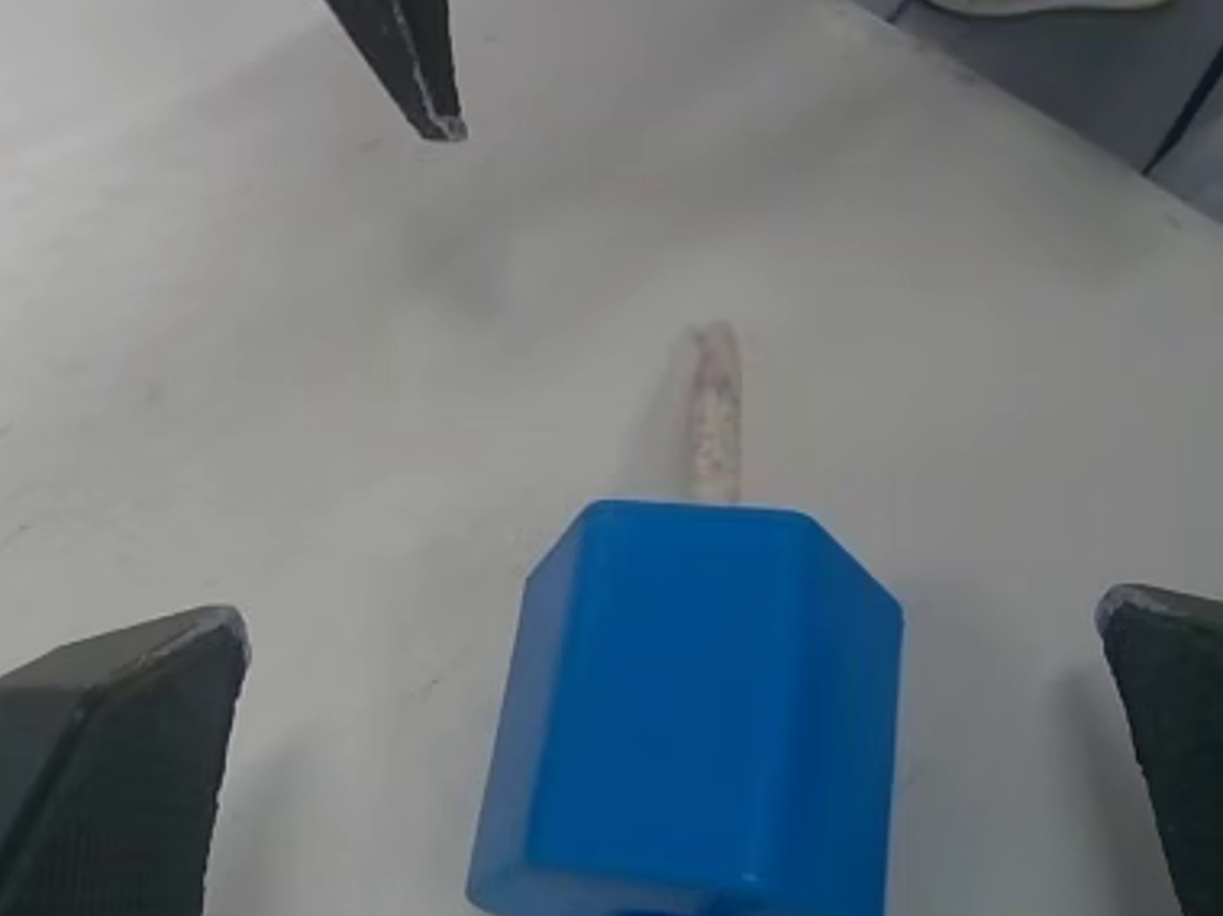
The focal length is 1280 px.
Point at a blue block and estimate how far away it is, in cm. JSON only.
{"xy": [695, 736], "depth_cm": 8.7}
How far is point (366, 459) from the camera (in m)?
0.138
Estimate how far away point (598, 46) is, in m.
0.169
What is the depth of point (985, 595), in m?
0.116
